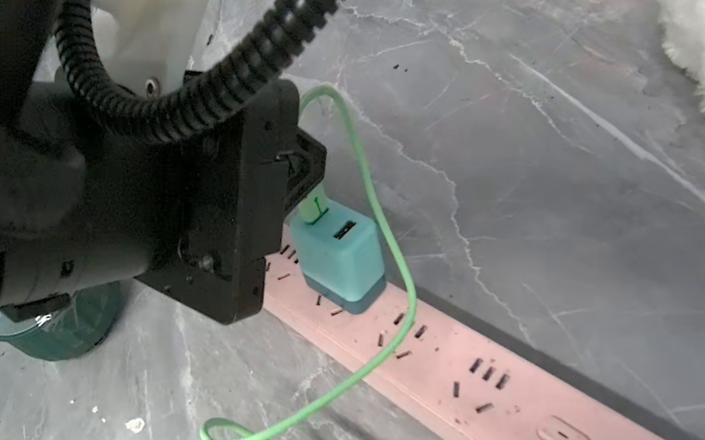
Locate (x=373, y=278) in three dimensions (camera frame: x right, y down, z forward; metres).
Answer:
(0.009, 0.028, 0.261)

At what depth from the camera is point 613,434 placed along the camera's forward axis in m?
0.22

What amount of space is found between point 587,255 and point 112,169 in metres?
0.25

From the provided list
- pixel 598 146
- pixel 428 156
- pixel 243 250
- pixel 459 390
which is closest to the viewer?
pixel 243 250

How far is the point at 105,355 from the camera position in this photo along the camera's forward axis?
0.33m

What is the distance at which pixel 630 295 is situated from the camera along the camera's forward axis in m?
0.28

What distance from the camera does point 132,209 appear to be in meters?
0.14

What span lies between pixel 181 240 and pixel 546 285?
0.21 metres

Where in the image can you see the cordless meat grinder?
(65, 326)

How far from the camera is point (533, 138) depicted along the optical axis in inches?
14.16

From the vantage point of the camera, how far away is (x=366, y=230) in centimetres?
24.8

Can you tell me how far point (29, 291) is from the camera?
0.12 metres

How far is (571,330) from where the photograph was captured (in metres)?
0.28

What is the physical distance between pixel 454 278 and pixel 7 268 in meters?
0.24

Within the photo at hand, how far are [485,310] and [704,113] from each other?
16.0cm

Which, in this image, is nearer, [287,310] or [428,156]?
[287,310]

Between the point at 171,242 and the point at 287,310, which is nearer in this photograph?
the point at 171,242

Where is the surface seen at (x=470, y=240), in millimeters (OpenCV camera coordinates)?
(64, 13, 323)
